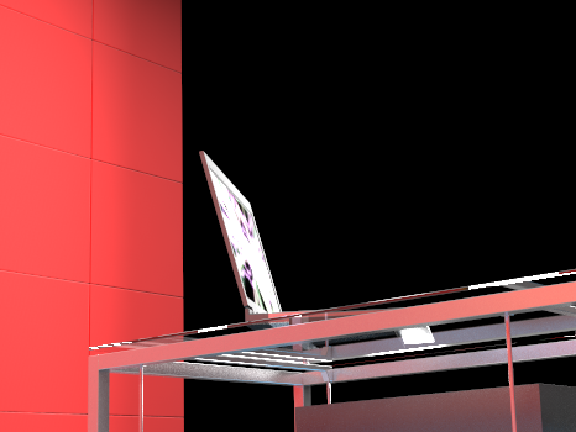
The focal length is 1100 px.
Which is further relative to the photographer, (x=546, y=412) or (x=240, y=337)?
(x=240, y=337)

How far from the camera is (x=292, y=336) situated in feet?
5.13

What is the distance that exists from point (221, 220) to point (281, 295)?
259 cm

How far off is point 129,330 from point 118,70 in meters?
1.07

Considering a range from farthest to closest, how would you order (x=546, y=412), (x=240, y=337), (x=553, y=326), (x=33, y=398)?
(x=33, y=398), (x=553, y=326), (x=240, y=337), (x=546, y=412)

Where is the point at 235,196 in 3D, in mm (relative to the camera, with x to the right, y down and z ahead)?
(-91, -33, 1938)

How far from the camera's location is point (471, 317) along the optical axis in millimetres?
1385

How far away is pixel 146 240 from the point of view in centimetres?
455

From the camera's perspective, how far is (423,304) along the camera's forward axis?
1.49 metres

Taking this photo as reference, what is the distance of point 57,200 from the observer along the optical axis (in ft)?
13.9

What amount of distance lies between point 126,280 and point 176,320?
30 centimetres

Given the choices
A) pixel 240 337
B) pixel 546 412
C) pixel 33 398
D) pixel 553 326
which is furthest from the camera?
pixel 33 398

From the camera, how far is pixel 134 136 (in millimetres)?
4602

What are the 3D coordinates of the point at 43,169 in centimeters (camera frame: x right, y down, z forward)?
(-91, -17, 422)

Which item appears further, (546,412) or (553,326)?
(553,326)

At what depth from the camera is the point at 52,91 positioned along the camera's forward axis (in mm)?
4316

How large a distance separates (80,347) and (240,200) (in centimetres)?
238

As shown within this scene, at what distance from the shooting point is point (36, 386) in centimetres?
401

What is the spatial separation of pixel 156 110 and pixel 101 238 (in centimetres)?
67

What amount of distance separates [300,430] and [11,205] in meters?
2.59

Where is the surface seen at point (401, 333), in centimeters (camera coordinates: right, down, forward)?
(18, 19, 177)

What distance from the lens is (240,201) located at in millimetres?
1974
